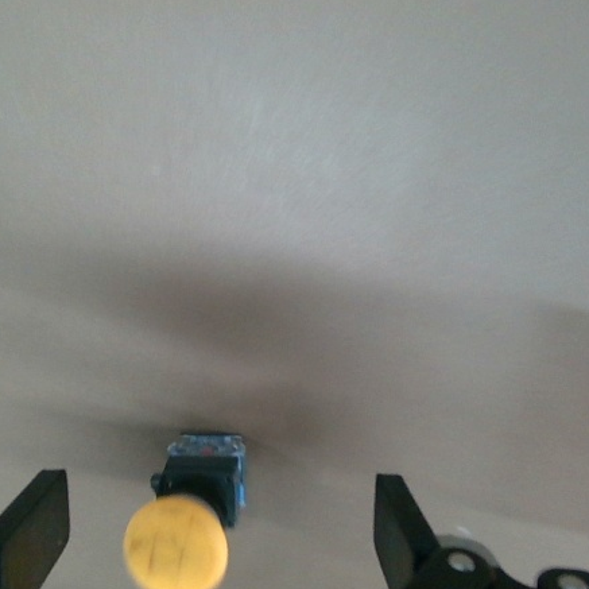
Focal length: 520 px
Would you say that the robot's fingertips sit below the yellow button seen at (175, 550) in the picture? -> Nope.
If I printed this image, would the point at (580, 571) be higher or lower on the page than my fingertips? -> The point at (580, 571) is lower in the image.
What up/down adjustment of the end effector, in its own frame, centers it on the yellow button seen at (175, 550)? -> You'd move 3.3 centimetres down.
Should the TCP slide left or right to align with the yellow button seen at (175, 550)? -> It's left for the yellow button seen at (175, 550).
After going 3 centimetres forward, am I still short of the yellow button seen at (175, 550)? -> Nope.
